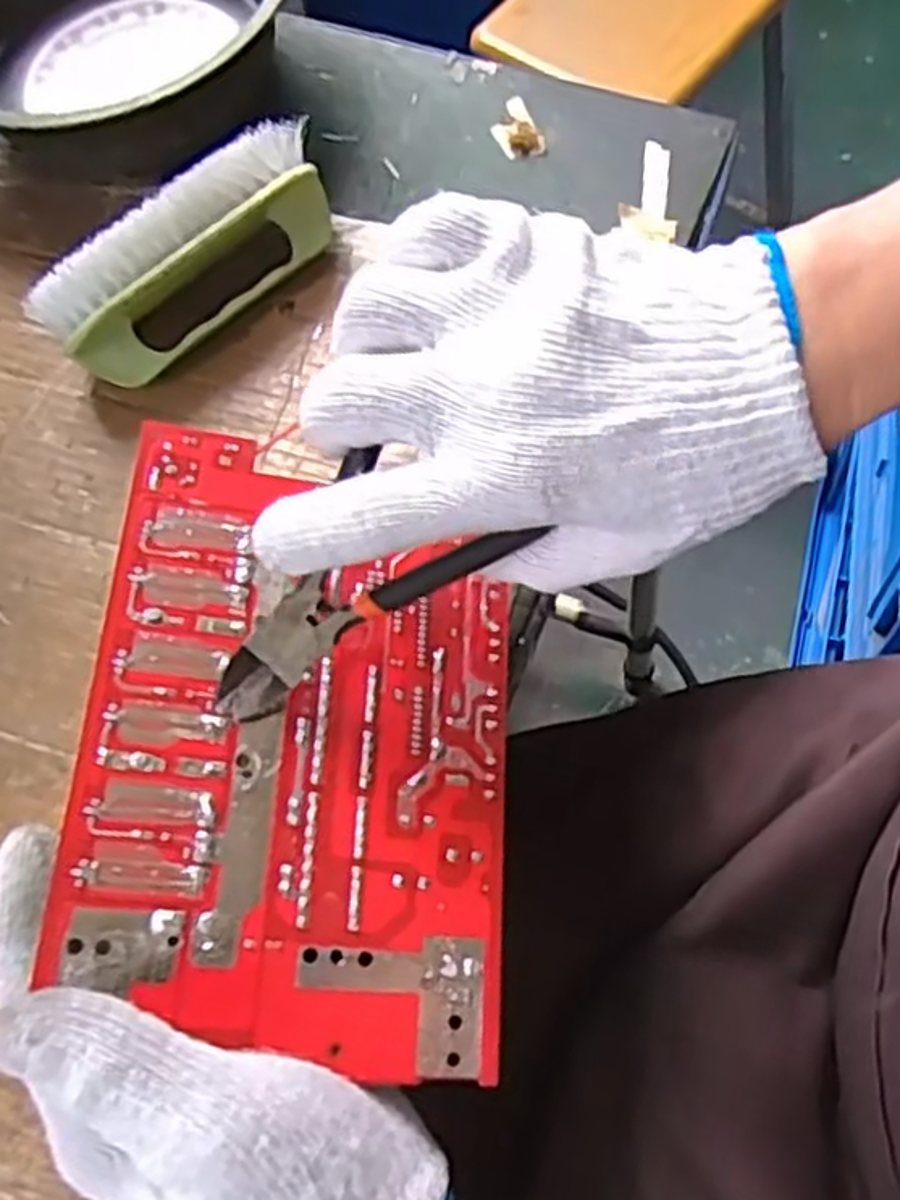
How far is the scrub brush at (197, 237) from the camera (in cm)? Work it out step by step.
Opposite edges: (33, 323), (304, 121)
Actual size across the line of sight ≈ 14.2 cm
Size in pixels = sqrt((304 - 33)^2 + (323 - 121)^2) = 338 px
Focal length ≈ 1030 px
Depth = focal length * actual size / size in pixels = 1030 * 14.2 / 338 = 43.3 cm
